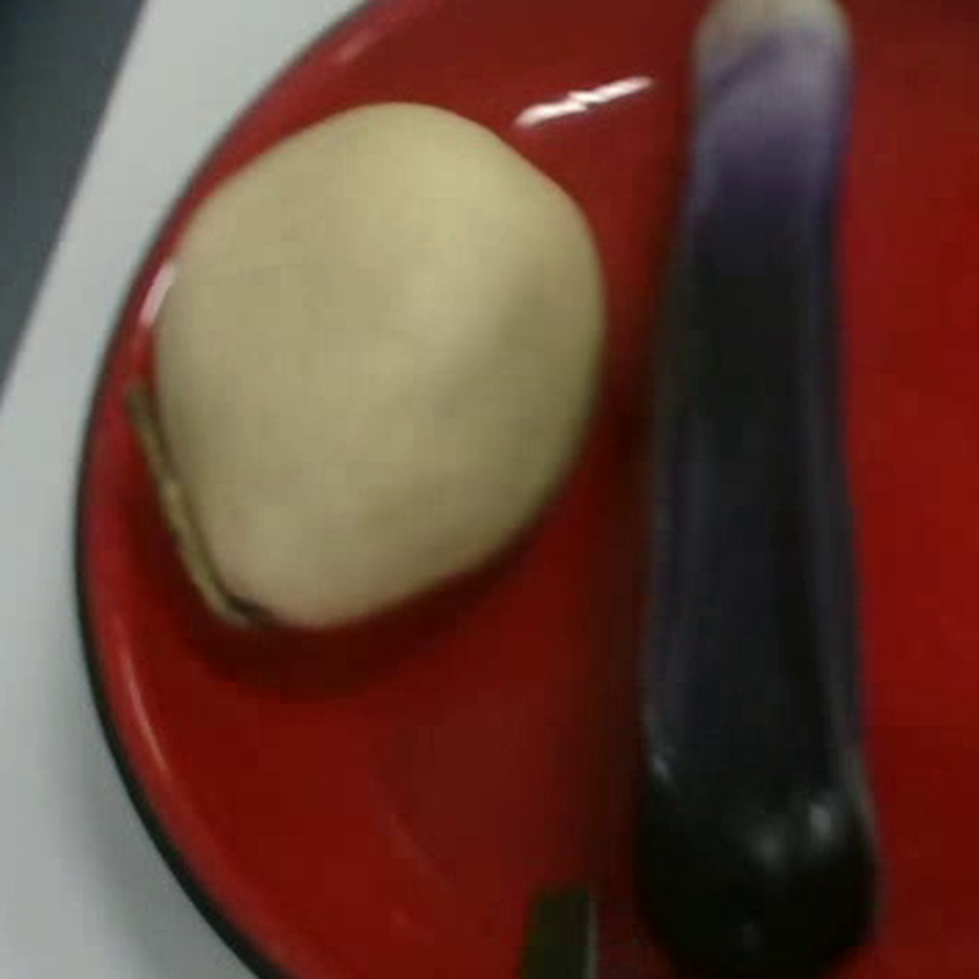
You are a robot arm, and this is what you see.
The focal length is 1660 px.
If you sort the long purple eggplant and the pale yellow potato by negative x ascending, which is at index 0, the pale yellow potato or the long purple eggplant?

the long purple eggplant

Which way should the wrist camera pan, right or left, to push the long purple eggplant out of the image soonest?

left

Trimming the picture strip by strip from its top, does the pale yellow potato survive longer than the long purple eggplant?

no

